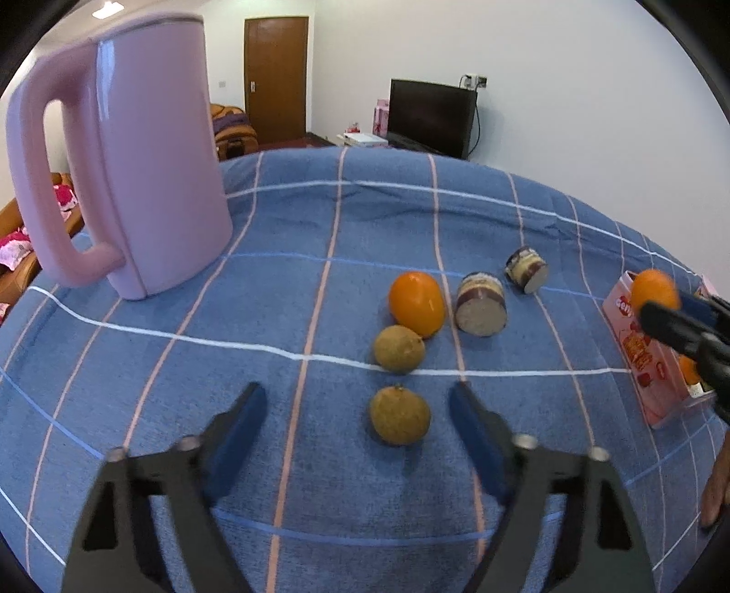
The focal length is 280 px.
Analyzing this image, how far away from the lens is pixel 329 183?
24.6 cm

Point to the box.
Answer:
[638, 356]

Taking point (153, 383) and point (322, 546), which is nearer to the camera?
point (322, 546)

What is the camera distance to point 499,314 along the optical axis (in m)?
0.156

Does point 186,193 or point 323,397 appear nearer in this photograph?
point 323,397

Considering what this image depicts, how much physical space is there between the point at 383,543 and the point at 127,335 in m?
0.202

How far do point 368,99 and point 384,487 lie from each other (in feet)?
9.284

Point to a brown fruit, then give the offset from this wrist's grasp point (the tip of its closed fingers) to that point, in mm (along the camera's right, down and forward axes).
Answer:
[400,414], offset (19, 9, -18)

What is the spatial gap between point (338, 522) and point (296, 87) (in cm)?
444.0

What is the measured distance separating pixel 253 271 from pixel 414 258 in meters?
0.128

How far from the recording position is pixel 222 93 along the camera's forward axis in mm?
2532

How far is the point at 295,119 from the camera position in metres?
3.323

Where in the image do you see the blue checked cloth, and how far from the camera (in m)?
[273, 319], 0.169 m

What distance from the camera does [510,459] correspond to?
0.062 meters

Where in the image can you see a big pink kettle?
(127, 174)

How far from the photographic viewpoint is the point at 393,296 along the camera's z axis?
6.42 inches

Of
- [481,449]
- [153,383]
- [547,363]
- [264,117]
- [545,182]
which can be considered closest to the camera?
[481,449]

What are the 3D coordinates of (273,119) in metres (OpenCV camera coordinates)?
(-1.182, -2.746, 3.173)

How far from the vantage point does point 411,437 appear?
11.1cm

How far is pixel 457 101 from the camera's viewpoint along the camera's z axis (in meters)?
1.100

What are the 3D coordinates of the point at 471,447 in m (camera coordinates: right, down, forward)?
(0.039, 0.046, 0.080)

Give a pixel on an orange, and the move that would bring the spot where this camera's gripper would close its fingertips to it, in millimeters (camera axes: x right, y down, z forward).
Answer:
(416,303), offset (34, -40, 25)
